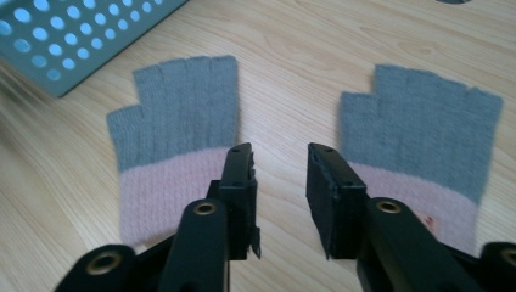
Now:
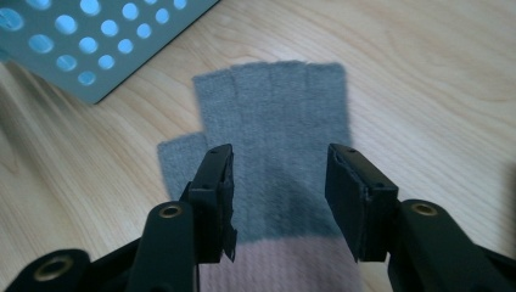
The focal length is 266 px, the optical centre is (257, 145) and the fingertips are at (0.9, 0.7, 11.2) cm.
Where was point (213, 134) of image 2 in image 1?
[146, 104]
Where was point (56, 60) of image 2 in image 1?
[32, 58]
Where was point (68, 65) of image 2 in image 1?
[40, 63]
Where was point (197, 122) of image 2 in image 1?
[136, 99]
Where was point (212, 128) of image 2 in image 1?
[145, 100]
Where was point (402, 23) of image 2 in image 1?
[274, 31]
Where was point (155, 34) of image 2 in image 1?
[105, 47]
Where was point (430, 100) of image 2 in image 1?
[291, 72]
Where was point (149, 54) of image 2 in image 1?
[101, 61]
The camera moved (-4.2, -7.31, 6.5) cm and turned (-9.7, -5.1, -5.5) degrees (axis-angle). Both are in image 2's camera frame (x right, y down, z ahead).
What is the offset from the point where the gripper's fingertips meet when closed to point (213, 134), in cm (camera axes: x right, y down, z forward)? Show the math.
Same point in image 1: (146, 104)
Lens distortion: small
Corrected for the turn = (146, 104) rotated by (9.7, 5.1, 5.5) degrees = (175, 49)
Parallax in y = 49 − 134 = -85 px
Pixels from centre = 49 − 145 = -96 px
Depth = (focal length × move down − pixels from centre × move ahead) / parallax = (266 × (-7.31) − (-96) × 6.5) / (-85) = (-1944.46 − (-624)) / (-85) = -1320.46 / (-85) = 15.5 cm
Right of the camera = (x − centre x) × depth / focal length = (213 − 257) × 15.5 / 266 = -2.6 cm
Down from the camera = (y − centre y) × depth / focal length = (134 − 145) × 15.5 / 266 = -0.6 cm
From the fingertips = (right, down, depth) − fingertips = (-2.6, -0.6, 15.5) − (0.9, 0.7, 11.2) = (-3.5, -1.3, 4.3) cm
Between the fingers? no
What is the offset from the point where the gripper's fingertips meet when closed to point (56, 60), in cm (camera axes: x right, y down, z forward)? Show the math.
Same point in image 1: (32, 58)
Lens distortion: small
Corrected for the turn = (32, 58) rotated by (9.7, 5.1, 5.5) degrees = (66, -8)
Parallax in y = -8 − 60 = -68 px
Pixels from centre = -8 − 145 = -153 px
Depth = (focal length × move down − pixels from centre × move ahead) / parallax = (266 × (-7.31) − (-153) × 6.5) / (-68) = (-1944.46 − (-994.5)) / (-68) = -949.96 / (-68) = 14.0 cm
Right of the camera = (x − centre x) × depth / focal length = (56 − 257) × 14.0 / 266 = -10.6 cm
Down from the camera = (y − centre y) × depth / focal length = (60 − 145) × 14.0 / 266 = -4.5 cm
From the fingertips = (right, down, depth) − fingertips = (-10.6, -4.5, 14.0) − (0.9, 0.7, 11.2) = (-11.5, -5.2, 2.8) cm
Between the fingers? no
